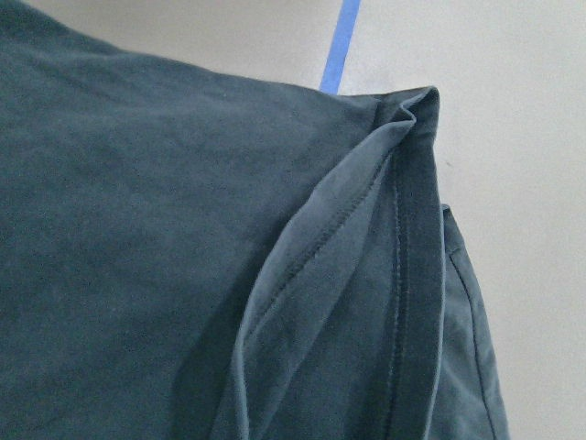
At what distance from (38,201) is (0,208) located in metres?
0.012

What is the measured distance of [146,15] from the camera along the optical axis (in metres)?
0.194

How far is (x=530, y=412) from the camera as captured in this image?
219 millimetres

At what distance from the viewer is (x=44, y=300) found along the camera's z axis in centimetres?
15.0

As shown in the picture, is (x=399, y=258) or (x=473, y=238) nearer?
(x=399, y=258)

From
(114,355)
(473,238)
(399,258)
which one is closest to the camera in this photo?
(114,355)

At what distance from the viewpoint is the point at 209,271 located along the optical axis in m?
0.171

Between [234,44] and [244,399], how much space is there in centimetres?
16.1

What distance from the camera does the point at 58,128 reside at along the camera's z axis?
0.164m

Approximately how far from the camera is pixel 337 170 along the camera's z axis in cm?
19.8

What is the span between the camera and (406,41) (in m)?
0.246

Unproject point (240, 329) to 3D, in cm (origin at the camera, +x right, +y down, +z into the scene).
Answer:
(-2.1, 4.4, 16.9)

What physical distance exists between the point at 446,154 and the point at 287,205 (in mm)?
104

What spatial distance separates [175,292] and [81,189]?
0.054 metres

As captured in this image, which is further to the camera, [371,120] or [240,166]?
[371,120]

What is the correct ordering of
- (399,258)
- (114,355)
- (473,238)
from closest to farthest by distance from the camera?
(114,355) < (399,258) < (473,238)

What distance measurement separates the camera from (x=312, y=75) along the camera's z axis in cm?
21.8

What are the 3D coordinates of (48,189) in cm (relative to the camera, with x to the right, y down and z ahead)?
(-9.2, -1.1, 15.8)

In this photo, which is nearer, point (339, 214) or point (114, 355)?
point (114, 355)

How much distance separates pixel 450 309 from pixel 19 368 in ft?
0.597

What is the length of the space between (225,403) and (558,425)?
0.181m

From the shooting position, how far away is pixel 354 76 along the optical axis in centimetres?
22.7

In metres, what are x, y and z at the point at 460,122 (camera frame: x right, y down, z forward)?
(0.097, -0.056, 0.246)
